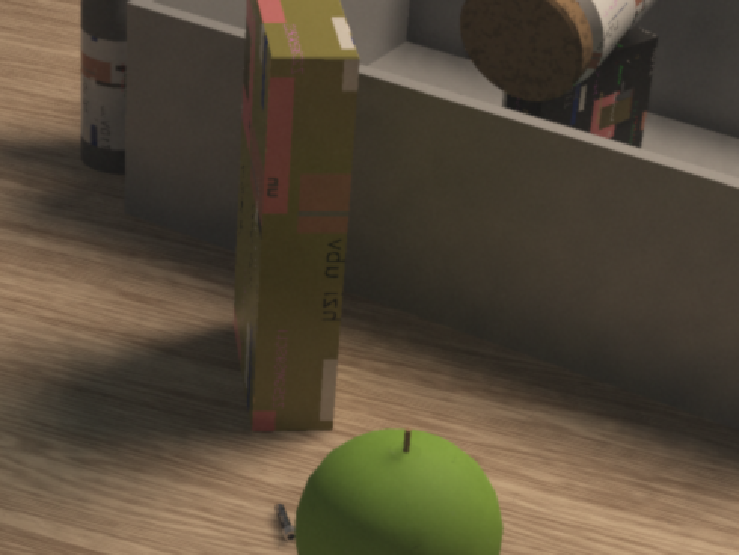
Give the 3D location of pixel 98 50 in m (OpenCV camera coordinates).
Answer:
(-0.145, -0.121, 1.125)

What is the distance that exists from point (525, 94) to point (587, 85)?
6.9 cm

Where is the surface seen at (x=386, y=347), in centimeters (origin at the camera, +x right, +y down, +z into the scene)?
(0.8, 3.4, 102.0)

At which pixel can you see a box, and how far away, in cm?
(293,198), 89.0 cm

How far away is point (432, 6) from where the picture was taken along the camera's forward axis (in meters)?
1.319

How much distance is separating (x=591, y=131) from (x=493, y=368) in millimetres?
210

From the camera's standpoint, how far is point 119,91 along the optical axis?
1.134m

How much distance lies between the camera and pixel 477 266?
1.017m

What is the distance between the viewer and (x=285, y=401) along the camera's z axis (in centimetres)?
94.2

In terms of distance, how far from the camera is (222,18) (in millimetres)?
1131

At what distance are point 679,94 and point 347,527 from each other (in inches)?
21.30

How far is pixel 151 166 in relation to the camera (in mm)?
1098

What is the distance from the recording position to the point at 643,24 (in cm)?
124.9

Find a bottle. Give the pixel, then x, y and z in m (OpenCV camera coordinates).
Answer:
(109, 38), at (-0.138, -0.127, 1.119)

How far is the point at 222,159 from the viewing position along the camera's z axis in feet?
3.515
